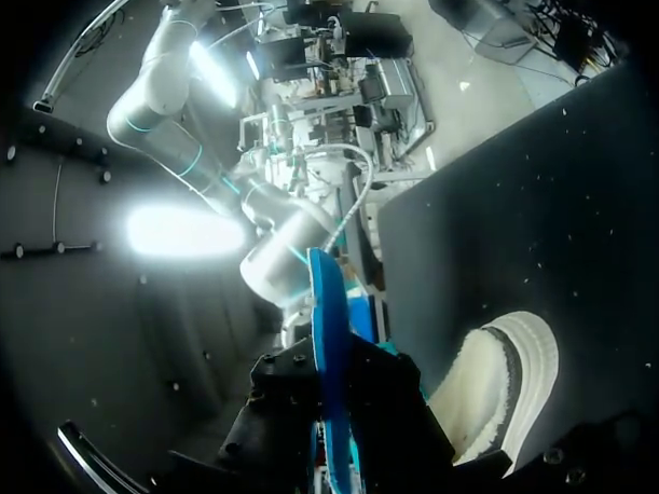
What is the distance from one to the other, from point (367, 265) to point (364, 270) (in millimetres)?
30

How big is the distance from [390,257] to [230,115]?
582.4 centimetres

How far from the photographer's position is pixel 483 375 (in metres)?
0.104

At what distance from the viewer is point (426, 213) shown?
11.80 inches

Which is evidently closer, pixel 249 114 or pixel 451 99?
pixel 451 99

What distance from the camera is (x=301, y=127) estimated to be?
11.978 ft

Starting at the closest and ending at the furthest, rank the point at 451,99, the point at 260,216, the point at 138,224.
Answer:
the point at 260,216
the point at 451,99
the point at 138,224

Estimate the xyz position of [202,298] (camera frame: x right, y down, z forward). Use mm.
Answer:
(-2133, 839, 3323)

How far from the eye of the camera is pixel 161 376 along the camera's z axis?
1.927 metres

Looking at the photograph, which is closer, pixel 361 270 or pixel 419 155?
pixel 361 270

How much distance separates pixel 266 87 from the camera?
5.425 m

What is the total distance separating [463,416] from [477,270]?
13.8 cm

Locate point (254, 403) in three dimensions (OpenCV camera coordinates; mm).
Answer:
(-27, 54, 62)

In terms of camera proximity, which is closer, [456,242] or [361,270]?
[456,242]

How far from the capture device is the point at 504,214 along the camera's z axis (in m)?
0.140

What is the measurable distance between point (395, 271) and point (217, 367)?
158.18 inches

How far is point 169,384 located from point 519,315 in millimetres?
3408

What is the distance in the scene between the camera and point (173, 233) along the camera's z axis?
2.242 m

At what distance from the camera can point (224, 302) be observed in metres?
4.040

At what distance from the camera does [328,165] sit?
4.730m

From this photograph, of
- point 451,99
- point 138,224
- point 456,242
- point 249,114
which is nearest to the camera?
point 456,242

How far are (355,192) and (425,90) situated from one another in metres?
1.094

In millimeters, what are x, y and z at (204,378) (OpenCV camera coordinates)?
(-1967, 2018, 2728)
